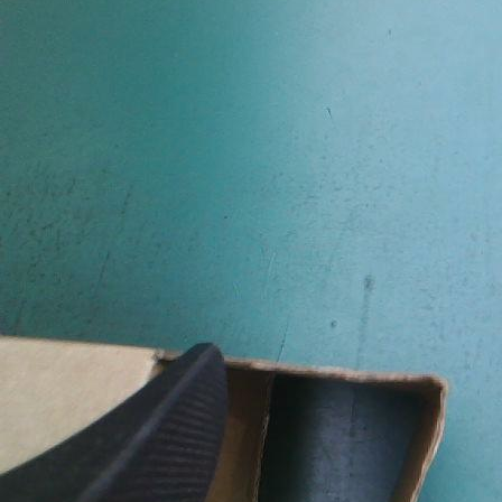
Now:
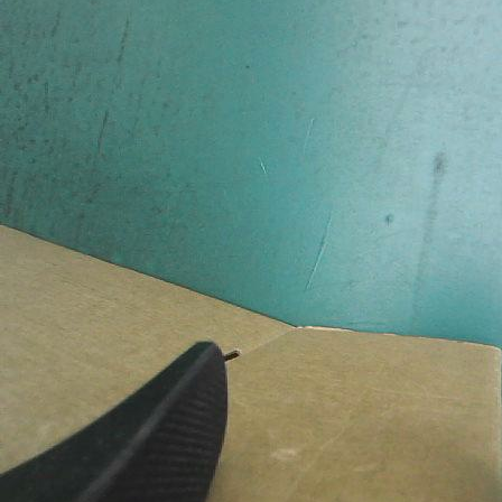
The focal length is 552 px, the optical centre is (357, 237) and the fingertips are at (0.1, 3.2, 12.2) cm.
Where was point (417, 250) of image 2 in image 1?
[355, 347]
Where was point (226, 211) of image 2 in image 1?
[205, 324]
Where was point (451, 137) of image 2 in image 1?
[375, 264]
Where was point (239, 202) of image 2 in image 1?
[216, 317]
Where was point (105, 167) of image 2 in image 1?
[105, 294]
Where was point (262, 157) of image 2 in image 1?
[235, 282]
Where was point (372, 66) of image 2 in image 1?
[318, 216]
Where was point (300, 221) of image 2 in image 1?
[265, 329]
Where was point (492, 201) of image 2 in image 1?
[406, 308]
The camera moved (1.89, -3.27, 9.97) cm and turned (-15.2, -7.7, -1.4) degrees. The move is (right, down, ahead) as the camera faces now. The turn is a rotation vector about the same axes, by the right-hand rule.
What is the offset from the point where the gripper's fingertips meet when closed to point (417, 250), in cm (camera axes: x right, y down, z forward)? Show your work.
In image 1: (355, 347)
Lens distortion: small
With the camera's turn undone = (355, 347) rotated by (15.2, 7.7, 1.4) degrees = (429, 200)
Disparity in y = 200 - 250 = -50 px
Pixels from centre = 200 - 237 = -37 px
Depth = (focal length × move down - pixels from centre × move ahead) / disparity = (552 × (-3.27) - (-37) × 9.97) / (-50) = (-1805.04 - (-368.89)) / (-50) = -1436.15 / (-50) = 28.7 cm
Right of the camera = (x - centre x) × depth / focal length = (417 - 357) × 28.7 / 552 = 3.1 cm
Down from the camera = (y - centre y) × depth / focal length = (250 - 237) × 28.7 / 552 = 0.7 cm
From the fingertips = (right, down, depth) - fingertips = (3.1, 0.7, 28.7) - (0.1, 3.2, 12.2) = (3.0, -2.5, 16.5) cm
Between the fingers? no
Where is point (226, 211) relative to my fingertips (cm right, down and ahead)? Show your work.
In image 1: (205, 324)
Lens distortion: small
With the camera's turn undone = (205, 324) rotated by (15.2, 7.7, 1.4) degrees = (283, 173)
Disparity in x = 283 - 226 = 57 px
Pixels from centre = 283 - 357 = -74 px
Depth = (focal length × move right - pixels from centre × move ahead) / disparity = (552 × 1.89 - (-74) × 9.97) / 57 = (1043.28 - (-737.78)) / 57 = 1781.06 / 57 = 31.2 cm
Right of the camera = (x - centre x) × depth / focal length = (226 - 357) × 31.2 / 552 = -7.4 cm
Down from the camera = (y - centre y) × depth / focal length = (211 - 237) × 31.2 / 552 = -1.5 cm
From the fingertips = (right, down, depth) - fingertips = (-7.4, -1.5, 31.2) - (0.1, 3.2, 12.2) = (-7.5, -4.7, 19.0) cm
Between the fingers? no
